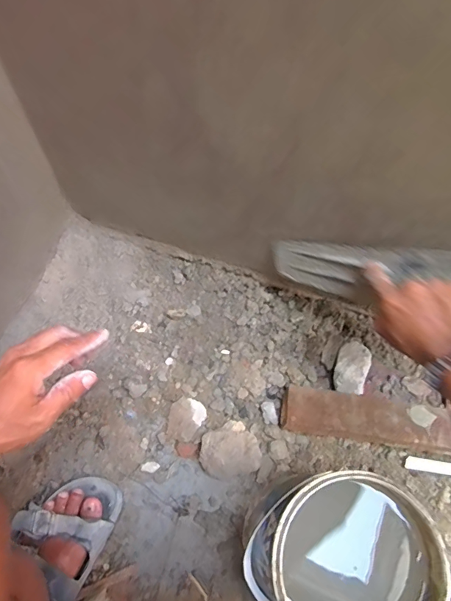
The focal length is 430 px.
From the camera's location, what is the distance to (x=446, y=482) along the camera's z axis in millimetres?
650

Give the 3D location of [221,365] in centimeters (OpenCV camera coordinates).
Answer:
(-0.8, 10.2, 67.0)

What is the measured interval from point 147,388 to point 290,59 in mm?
464

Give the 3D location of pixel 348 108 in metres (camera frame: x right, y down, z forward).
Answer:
(0.100, -0.158, 0.381)

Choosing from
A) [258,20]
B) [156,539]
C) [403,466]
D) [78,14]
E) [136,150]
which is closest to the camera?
[258,20]

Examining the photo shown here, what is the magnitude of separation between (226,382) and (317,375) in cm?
14.3

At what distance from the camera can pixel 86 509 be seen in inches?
21.88

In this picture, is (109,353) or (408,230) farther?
(109,353)

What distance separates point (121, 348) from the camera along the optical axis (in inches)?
26.49

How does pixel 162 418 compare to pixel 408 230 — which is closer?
pixel 408 230

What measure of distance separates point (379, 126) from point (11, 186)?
1.347 feet

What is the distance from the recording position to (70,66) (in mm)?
415

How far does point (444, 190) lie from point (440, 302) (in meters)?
0.108

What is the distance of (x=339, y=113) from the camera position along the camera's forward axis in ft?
1.273

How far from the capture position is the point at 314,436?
66.1 cm

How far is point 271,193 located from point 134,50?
0.212 metres

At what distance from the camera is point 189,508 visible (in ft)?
1.995

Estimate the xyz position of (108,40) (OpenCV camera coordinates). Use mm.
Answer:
(-103, -224, 380)

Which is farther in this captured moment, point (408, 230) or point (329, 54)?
point (408, 230)

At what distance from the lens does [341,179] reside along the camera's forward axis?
0.472 metres

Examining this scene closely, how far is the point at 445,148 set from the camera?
1.295ft

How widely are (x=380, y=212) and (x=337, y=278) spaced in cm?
10.5

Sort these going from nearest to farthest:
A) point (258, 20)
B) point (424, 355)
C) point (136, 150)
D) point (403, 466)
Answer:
point (258, 20) → point (424, 355) → point (136, 150) → point (403, 466)
